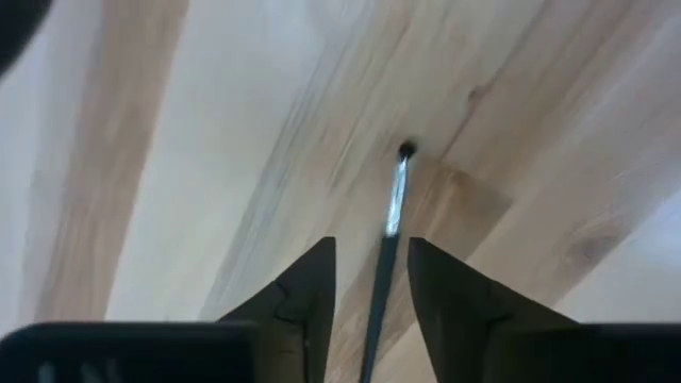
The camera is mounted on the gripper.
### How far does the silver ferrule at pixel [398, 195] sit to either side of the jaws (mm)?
Probably 10 mm right.

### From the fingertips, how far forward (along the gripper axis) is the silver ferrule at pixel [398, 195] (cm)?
Approximately 2.4 cm.

